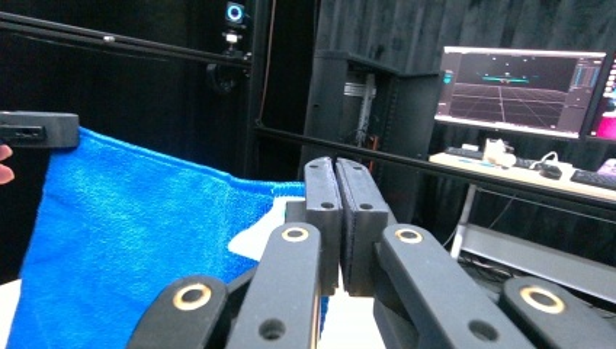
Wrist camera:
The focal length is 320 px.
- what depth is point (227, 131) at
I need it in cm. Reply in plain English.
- From the viewpoint of this photo, point (227, 131) is 158.5 cm away.
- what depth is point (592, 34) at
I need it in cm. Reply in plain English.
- From the viewpoint of this photo, point (592, 34) is 152.7 cm away.
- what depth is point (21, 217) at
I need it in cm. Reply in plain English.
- From the viewpoint of this photo, point (21, 217) is 101.8 cm away.
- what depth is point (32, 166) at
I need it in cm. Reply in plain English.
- From the viewpoint of this photo, point (32, 166) is 100.7 cm away.
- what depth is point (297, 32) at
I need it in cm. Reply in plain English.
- From the viewpoint of this photo, point (297, 32) is 153.8 cm away.
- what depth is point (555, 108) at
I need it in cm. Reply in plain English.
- From the viewpoint of this photo, point (555, 108) is 133.2 cm away.
